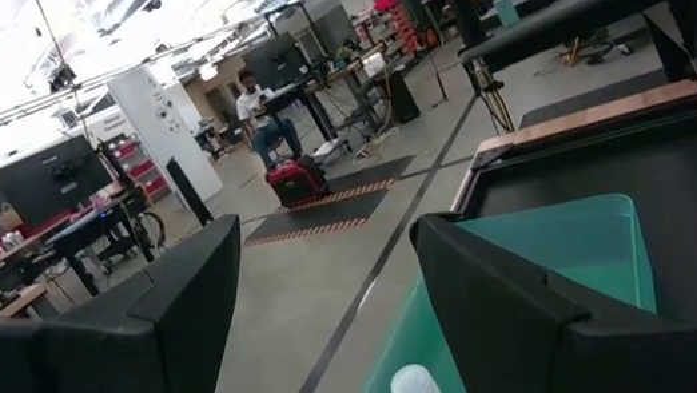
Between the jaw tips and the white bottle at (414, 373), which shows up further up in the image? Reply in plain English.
The jaw tips are further up in the image.
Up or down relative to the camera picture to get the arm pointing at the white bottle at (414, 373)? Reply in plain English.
The gripper, to aim squarely at the white bottle at (414, 373), must move in the image down.
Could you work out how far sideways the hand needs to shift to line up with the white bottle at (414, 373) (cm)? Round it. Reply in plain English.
For the fingers to line up with the white bottle at (414, 373), the hand should shift 8 cm right.
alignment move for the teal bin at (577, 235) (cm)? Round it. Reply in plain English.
Lining the jaws up with the teal bin at (577, 235) requires a translation of 26 cm right and 15 cm down.
